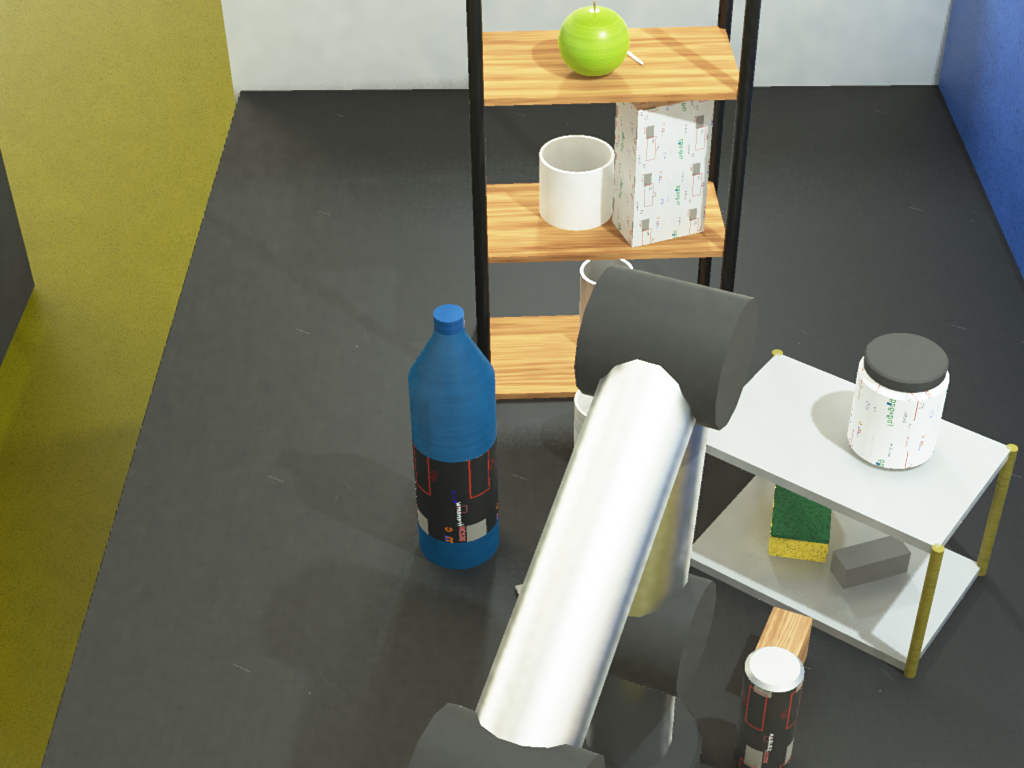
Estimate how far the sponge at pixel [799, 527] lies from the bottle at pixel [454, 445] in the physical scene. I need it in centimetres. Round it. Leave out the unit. 39
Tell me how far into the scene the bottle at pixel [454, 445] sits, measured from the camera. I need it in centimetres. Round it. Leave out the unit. 155
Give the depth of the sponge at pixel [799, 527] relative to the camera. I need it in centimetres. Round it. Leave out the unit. 164
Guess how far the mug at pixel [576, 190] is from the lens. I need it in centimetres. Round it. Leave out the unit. 176
